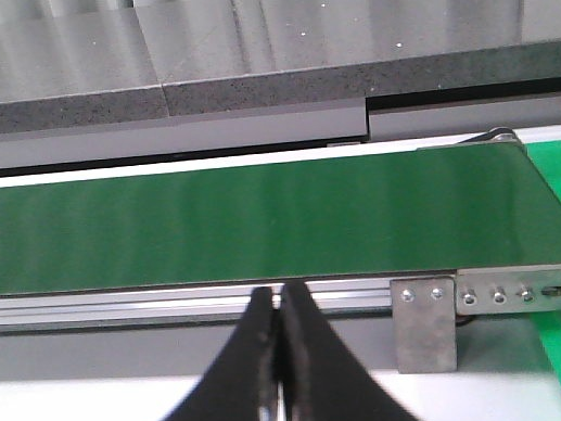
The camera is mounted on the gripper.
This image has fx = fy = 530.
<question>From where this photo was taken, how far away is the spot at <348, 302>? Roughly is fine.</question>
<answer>~31 cm</answer>
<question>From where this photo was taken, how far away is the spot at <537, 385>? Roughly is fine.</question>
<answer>~31 cm</answer>
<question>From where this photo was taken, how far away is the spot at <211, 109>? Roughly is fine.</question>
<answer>~60 cm</answer>
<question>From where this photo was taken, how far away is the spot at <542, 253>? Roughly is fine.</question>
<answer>~29 cm</answer>
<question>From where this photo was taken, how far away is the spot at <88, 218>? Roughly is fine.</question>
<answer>~40 cm</answer>
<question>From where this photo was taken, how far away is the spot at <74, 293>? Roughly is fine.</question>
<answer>~33 cm</answer>
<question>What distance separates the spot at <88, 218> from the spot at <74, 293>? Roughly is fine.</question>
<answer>~9 cm</answer>
